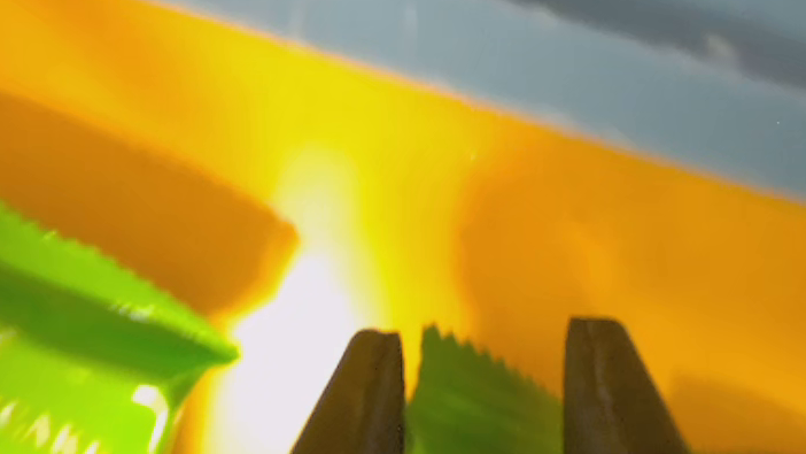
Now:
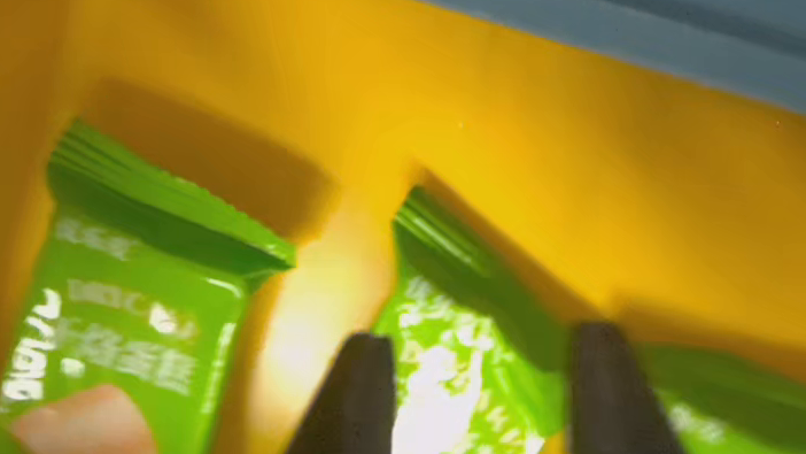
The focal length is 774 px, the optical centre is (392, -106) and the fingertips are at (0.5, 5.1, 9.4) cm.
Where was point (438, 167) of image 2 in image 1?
[438, 208]
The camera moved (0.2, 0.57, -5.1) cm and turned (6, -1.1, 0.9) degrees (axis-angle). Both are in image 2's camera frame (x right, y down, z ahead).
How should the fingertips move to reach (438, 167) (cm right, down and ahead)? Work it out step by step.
Same point in image 1: (438, 208)
Lens distortion: small
Corrected for the turn = (438, 208) rotated by (-6, 1.1, -0.9) degrees = (461, 307)
Disparity in y = 307 - 167 = 140 px
Pixels from centre = 307 - (-106) = 413 px
Depth = (focal length · move down - pixels from centre · move ahead) / disparity = (774 · 0.57 - 413 · (-5.1)) / 140 = (441.18 - (-2106.3)) / 140 = 2547.48 / 140 = 18.2 cm
Right of the camera ≈ 1.1 cm
Down from the camera ≈ 6.0 cm
Offset = (right, down, depth) - fingertips = (1.1, 6.0, 18.2) - (0.5, 5.1, 9.4) = (0.6, 0.9, 8.8) cm
Between the fingers? no
